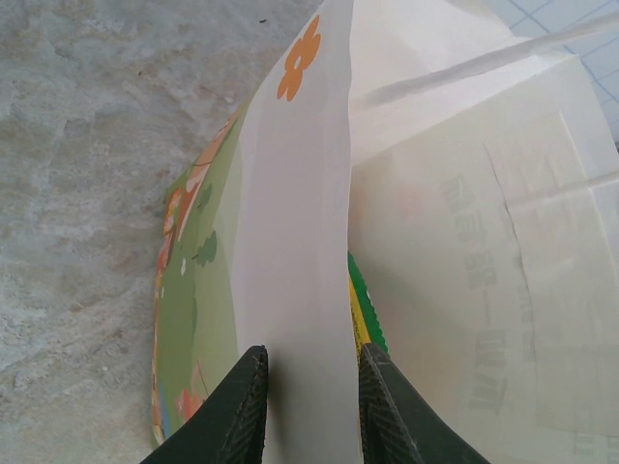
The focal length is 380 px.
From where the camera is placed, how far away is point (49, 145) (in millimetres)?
285

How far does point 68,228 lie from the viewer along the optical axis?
0.917 ft

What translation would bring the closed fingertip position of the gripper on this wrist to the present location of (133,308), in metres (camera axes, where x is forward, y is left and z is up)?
(0.195, 0.136, -0.025)

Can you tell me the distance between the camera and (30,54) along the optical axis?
29.2cm

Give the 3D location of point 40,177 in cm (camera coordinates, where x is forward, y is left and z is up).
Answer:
(27.7, 19.9, 4.2)

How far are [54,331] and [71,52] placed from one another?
0.728 ft

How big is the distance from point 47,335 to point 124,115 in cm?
18.3

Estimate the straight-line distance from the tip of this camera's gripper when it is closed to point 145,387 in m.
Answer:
0.239

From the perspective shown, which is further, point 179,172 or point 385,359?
point 179,172

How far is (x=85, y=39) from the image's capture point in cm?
31.6

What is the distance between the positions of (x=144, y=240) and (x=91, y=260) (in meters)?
0.041

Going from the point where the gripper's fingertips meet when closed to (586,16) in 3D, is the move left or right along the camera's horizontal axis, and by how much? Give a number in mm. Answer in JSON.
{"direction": "right", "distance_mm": 380}

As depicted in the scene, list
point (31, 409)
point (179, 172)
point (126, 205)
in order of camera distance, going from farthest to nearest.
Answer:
1. point (179, 172)
2. point (126, 205)
3. point (31, 409)

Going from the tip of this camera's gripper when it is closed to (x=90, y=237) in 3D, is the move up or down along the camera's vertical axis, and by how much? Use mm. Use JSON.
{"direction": "up", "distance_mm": 30}

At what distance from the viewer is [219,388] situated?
70 millimetres

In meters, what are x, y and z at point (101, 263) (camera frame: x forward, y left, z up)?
(0.286, 0.157, -0.022)

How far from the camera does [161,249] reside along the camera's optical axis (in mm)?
297

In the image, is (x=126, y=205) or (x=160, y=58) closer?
(x=126, y=205)

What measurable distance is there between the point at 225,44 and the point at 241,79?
40 mm

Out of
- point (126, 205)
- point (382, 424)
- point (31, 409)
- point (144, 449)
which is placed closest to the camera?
point (382, 424)

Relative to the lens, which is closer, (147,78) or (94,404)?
(94,404)

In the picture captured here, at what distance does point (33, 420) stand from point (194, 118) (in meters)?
0.264

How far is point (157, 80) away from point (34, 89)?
0.311 feet

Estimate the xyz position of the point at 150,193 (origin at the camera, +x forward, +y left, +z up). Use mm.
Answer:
(316, 132, 33)

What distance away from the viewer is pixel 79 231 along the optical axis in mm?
283

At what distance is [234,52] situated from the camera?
1.282 ft

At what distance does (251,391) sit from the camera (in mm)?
71
